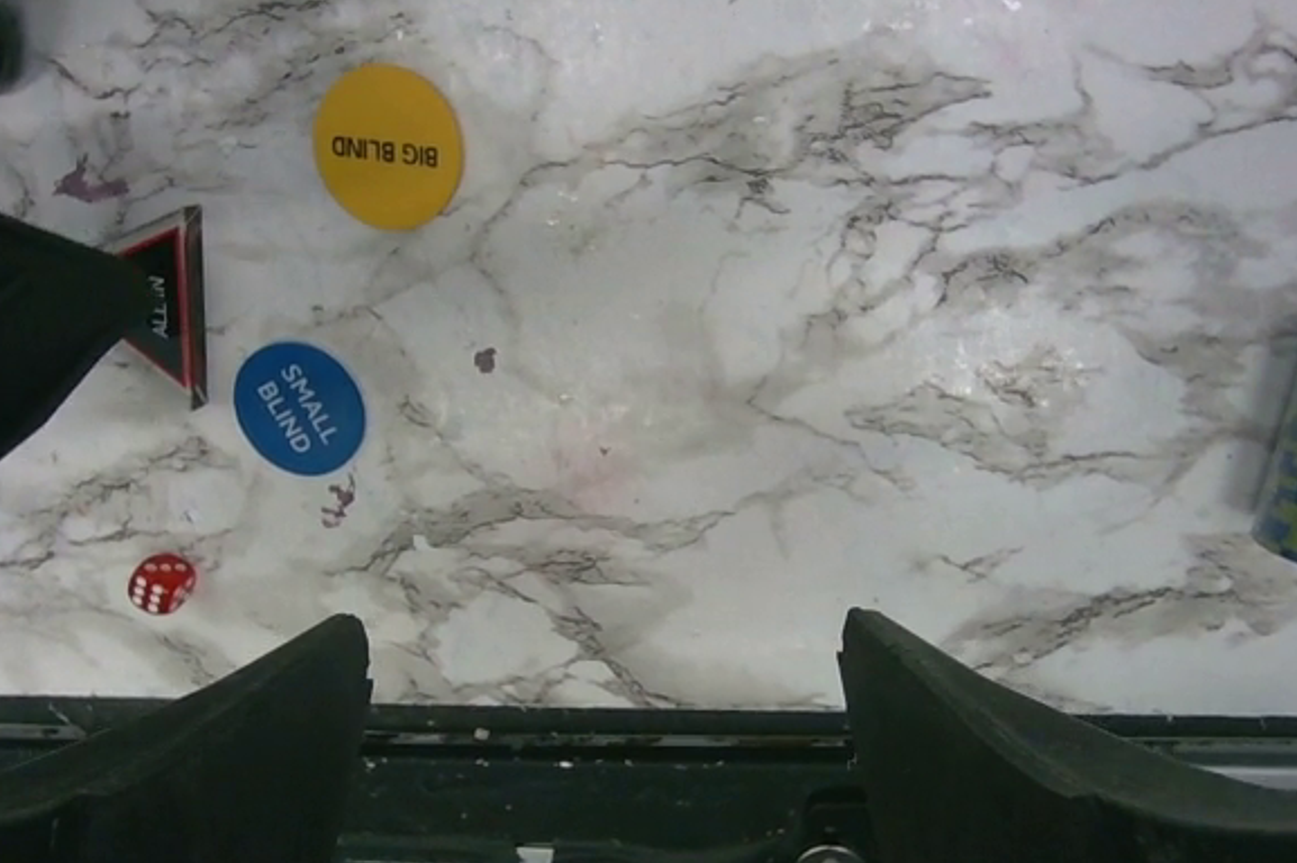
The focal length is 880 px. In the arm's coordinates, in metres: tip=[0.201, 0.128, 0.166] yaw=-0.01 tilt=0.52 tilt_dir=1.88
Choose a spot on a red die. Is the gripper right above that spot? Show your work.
Red die: at (160, 585)
Where the gripper would land: (704, 405)
Offset right in the image: about -0.209 m
Offset up in the image: about -0.074 m
Image right, in the arm's axes = (cos(yaw), sin(yaw)) = (cos(-0.01), sin(-0.01)) = (1.000, -0.010)
Image up, in the arm's axes = (-sin(yaw), cos(yaw)) = (0.010, 1.000)
Move = offset right * image right + offset up * image up = -0.209 * (1.000, -0.010) + (-0.074) * (0.010, 1.000) = (-0.210, -0.072) m
New position = tip + move = (0.201, 0.128) + (-0.210, -0.072) = (-0.009, 0.056) m
Distance to move = sqrt((-0.210)^2 + (-0.072)^2) = 0.222 m
Lined up (within 0.02 m)? 0.222 >= 0.02, so no
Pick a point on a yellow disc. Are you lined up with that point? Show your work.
Yellow disc: at (385, 131)
Where the gripper would land: (704, 405)
Offset right in the image: about -0.099 m
Offset up in the image: about 0.085 m
Image right, in the arm's axes = (cos(yaw), sin(yaw)) = (cos(-0.01), sin(-0.01)) = (1.000, -0.010)
Image up, in the arm's axes = (-sin(yaw), cos(yaw)) = (0.010, 1.000)
Move = offset right * image right + offset up * image up = -0.099 * (1.000, -0.010) + 0.085 * (0.010, 1.000) = (-0.098, 0.086) m
New position = tip + move = (0.201, 0.128) + (-0.098, 0.086) = (0.103, 0.214) m
Distance to move = sqrt((-0.098)^2 + 0.086^2) = 0.130 m
Lined up (within 0.02 m)? 0.130 >= 0.02, so no
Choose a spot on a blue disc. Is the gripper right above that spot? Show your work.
Blue disc: at (300, 405)
Where the gripper would land: (704, 405)
Offset right in the image: about -0.144 m
Offset up in the image: about -0.003 m
Image right, in the arm's axes = (cos(yaw), sin(yaw)) = (cos(-0.01), sin(-0.01)) = (1.000, -0.010)
Image up, in the arm's axes = (-sin(yaw), cos(yaw)) = (0.010, 1.000)
Move = offset right * image right + offset up * image up = -0.144 * (1.000, -0.010) + (-0.003) * (0.010, 1.000) = (-0.144, -0.002) m
New position = tip + move = (0.201, 0.128) + (-0.144, -0.002) = (0.057, 0.126) m
Distance to move = sqrt((-0.144)^2 + (-0.002)^2) = 0.144 m
Lined up (within 0.02 m)? 0.144 >= 0.02, so no
